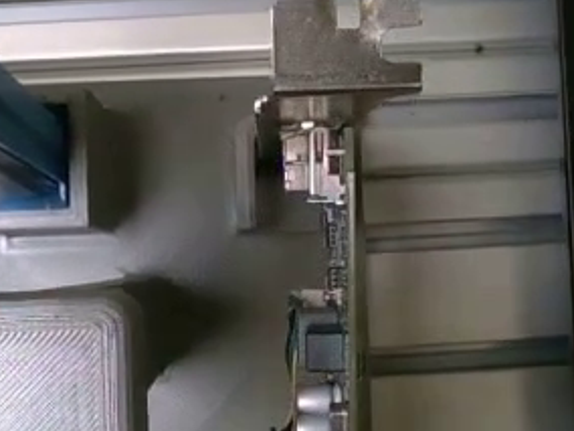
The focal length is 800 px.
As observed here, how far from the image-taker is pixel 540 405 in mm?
258

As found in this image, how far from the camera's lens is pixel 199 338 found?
24.6 centimetres

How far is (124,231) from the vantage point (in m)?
0.247

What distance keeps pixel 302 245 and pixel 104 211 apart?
62 millimetres

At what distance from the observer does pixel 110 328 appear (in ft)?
0.352

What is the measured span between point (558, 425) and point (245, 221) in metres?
0.126

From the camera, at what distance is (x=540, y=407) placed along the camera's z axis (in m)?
0.258

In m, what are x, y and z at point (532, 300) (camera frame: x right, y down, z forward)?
(0.079, 0.028, 0.260)

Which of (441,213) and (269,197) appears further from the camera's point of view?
(441,213)

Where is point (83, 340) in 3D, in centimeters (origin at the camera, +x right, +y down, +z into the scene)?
(-2.8, 1.7, 10.6)

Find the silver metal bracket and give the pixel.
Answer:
[344, 59]

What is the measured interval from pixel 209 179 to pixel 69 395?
0.149 metres

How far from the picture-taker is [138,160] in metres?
0.249

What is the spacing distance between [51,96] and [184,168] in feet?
0.172

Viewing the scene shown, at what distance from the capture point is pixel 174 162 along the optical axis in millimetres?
250

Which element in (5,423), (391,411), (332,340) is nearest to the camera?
(5,423)

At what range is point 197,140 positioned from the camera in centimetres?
25.1

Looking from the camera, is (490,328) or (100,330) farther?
(490,328)
